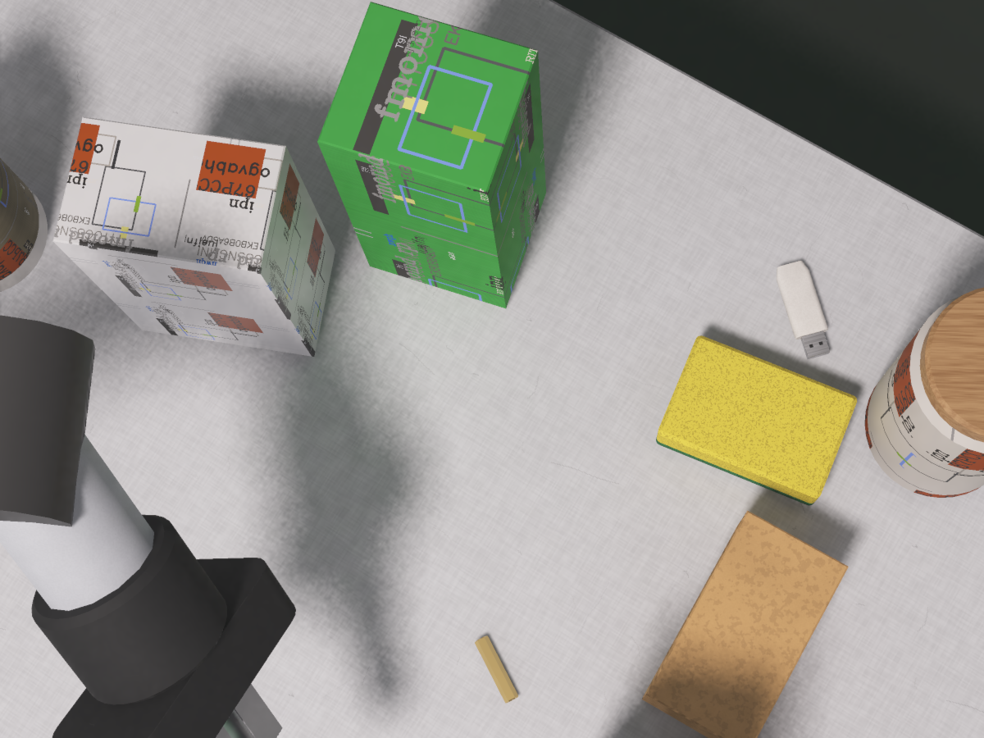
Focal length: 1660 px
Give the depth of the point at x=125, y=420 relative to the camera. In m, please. About 0.887 m.
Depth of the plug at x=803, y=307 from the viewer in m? About 0.875 m.
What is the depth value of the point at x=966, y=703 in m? About 0.831 m.
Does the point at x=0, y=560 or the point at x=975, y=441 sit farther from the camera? The point at x=0, y=560.
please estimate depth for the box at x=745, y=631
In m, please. About 0.789 m.
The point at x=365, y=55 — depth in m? About 0.727 m.
